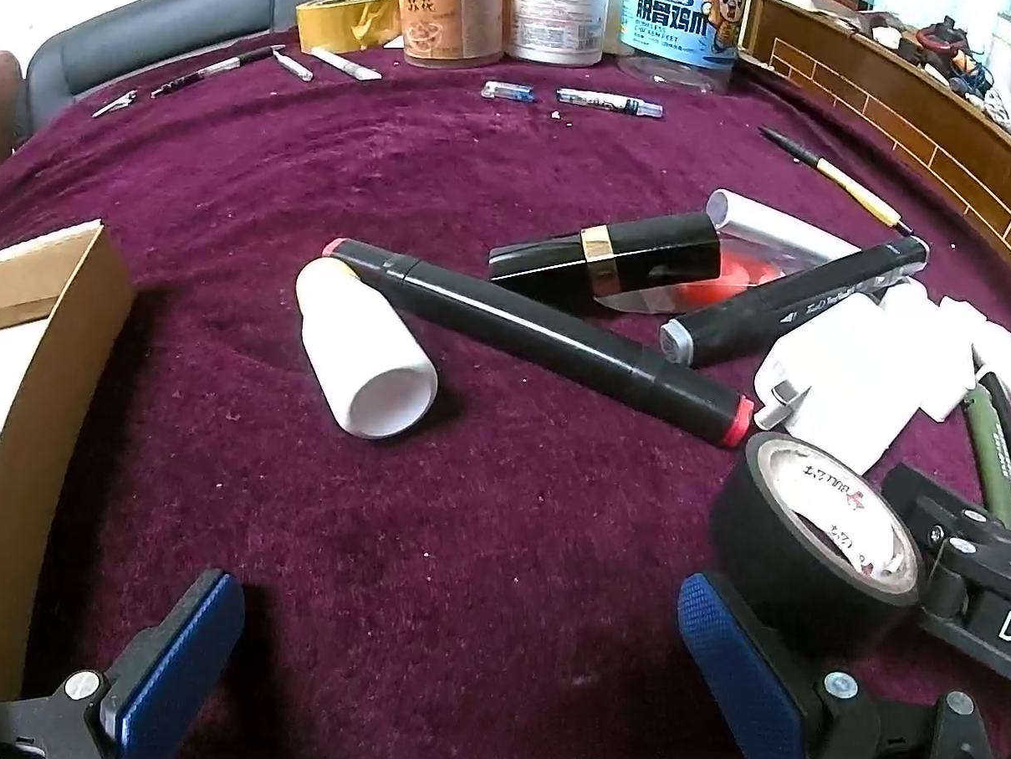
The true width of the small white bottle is 2.5cm.
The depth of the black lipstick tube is 13.9cm.
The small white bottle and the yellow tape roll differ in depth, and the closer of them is the small white bottle.
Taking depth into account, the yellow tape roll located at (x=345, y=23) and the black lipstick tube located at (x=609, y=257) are 39.0cm apart.
